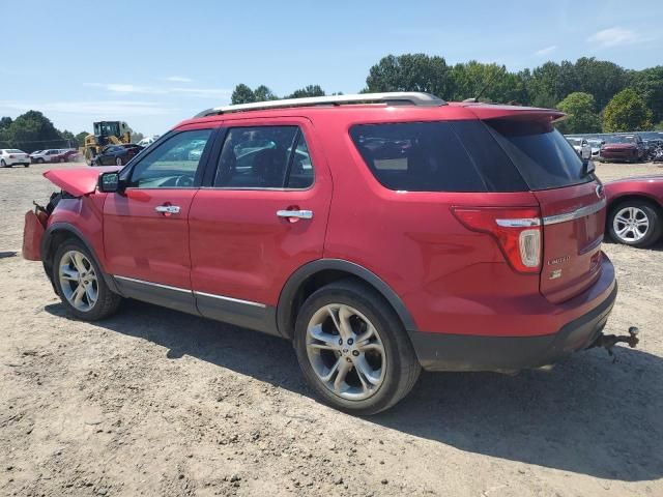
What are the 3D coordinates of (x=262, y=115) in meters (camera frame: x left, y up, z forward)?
(0.47, 0.91, 3.64)

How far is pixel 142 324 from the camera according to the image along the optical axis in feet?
15.8

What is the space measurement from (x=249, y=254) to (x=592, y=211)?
6.93 feet

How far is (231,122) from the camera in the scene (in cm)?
381

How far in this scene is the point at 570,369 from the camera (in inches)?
148

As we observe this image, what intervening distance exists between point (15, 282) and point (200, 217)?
406 centimetres

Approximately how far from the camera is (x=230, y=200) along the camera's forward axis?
3.57 m

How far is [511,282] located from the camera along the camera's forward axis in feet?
8.63

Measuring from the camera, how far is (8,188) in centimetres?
1988

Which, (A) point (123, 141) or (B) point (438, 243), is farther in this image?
(A) point (123, 141)

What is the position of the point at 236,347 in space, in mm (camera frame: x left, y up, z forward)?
(767, -801, 4289)

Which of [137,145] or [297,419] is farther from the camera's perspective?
[137,145]

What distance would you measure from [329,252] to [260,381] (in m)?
1.21

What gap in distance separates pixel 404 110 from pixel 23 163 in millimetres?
48058

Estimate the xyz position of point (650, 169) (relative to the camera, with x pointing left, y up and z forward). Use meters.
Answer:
(-14.32, 3.56, 23.81)

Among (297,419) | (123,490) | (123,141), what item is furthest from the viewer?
(123,141)

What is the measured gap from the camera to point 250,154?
143 inches

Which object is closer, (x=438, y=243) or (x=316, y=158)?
(x=438, y=243)

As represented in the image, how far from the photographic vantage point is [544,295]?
270 centimetres

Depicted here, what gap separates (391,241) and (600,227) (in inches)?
56.7

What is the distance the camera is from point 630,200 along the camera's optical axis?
24.6 feet

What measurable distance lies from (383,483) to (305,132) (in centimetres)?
206

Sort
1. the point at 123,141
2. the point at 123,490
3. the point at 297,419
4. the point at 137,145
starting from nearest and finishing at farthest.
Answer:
1. the point at 123,490
2. the point at 297,419
3. the point at 137,145
4. the point at 123,141
